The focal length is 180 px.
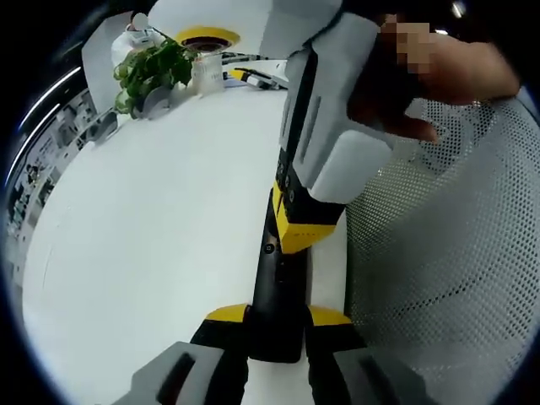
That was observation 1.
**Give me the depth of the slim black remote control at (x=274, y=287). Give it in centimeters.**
11.8 centimeters

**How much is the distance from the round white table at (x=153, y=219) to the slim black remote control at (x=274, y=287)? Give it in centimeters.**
15.5 centimeters

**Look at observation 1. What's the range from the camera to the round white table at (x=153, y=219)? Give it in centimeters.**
16.5 centimeters

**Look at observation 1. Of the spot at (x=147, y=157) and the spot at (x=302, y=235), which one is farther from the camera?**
the spot at (x=147, y=157)

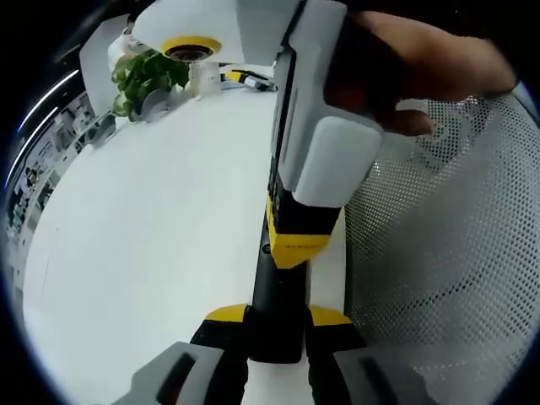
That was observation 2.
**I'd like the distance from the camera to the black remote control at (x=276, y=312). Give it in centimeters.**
9.8 centimeters

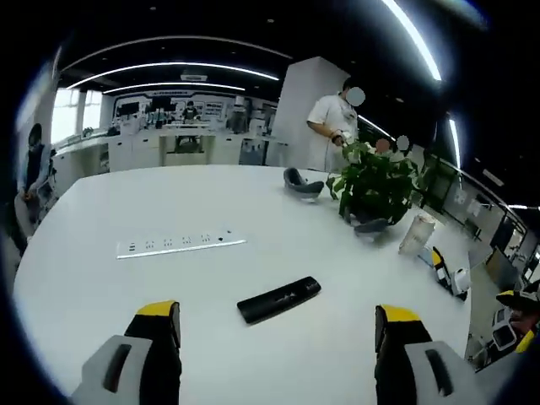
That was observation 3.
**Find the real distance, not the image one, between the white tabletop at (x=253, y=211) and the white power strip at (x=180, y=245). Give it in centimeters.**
24.1 centimeters

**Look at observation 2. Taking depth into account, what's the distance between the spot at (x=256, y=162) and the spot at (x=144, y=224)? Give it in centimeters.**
15.7 centimeters

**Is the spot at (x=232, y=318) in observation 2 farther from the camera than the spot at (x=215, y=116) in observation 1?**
nope

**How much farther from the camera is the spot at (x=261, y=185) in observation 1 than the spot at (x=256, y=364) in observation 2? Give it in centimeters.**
9.5 centimeters

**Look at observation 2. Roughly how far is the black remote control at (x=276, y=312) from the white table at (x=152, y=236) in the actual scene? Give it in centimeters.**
15.0 centimeters

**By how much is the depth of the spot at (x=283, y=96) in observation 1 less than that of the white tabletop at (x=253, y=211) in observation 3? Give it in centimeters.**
15.4 centimeters

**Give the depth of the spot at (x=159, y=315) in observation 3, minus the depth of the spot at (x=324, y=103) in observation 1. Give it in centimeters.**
3.0 centimeters

